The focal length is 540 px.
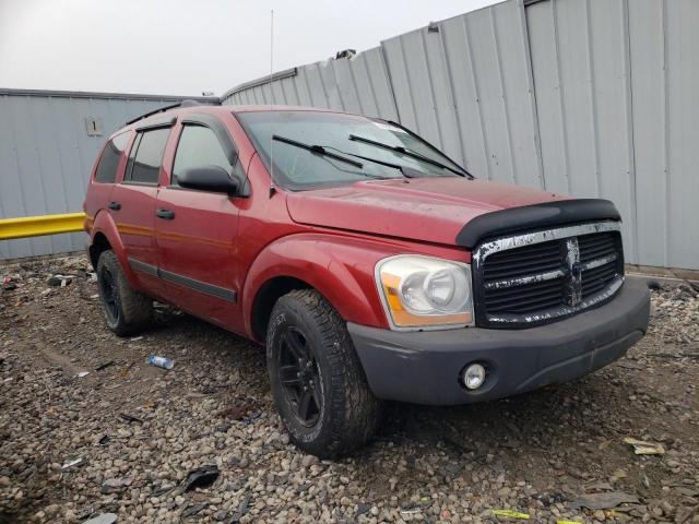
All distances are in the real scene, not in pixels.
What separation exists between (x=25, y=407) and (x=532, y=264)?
3.20m

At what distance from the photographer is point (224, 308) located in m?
3.21

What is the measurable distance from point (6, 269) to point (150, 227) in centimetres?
610

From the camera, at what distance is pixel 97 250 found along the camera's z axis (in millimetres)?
5031

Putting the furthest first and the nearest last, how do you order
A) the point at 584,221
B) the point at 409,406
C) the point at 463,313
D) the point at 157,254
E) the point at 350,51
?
1. the point at 350,51
2. the point at 157,254
3. the point at 409,406
4. the point at 584,221
5. the point at 463,313

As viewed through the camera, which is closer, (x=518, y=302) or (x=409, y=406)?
(x=518, y=302)

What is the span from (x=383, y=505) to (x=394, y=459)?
33cm

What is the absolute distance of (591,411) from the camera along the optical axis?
2.93 m

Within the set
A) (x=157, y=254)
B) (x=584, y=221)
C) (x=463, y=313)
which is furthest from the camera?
(x=157, y=254)

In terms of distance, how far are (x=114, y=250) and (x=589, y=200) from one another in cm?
366

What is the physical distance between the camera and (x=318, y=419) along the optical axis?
2529 mm

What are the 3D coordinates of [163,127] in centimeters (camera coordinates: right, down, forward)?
(-139, -100, 400)

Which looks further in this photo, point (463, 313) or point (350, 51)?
point (350, 51)

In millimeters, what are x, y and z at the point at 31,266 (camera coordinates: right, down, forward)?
(-5075, 78, 8562)

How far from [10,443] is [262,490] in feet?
5.09

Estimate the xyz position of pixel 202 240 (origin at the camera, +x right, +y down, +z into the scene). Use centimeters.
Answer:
(-88, -13, 323)

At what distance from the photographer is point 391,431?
9.23ft

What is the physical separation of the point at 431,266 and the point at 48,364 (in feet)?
11.6

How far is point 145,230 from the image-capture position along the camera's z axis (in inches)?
154

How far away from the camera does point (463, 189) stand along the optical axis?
108 inches

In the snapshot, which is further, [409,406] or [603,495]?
[409,406]

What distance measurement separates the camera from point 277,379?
2760mm

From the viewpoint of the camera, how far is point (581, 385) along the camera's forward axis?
3.21m
